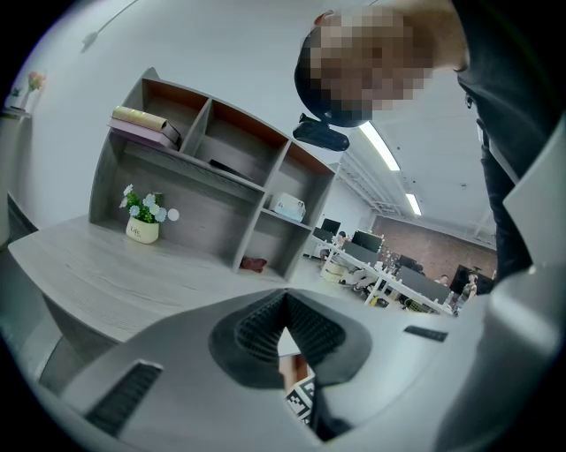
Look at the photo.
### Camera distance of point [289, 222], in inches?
25.5 inches.

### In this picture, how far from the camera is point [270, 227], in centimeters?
61.5 centimeters.

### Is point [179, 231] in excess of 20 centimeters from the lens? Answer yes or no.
Yes.

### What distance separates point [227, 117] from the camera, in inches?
15.3 inches.

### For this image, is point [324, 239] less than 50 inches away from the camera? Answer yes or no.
No.

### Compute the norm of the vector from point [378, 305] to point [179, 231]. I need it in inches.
113.7 inches.

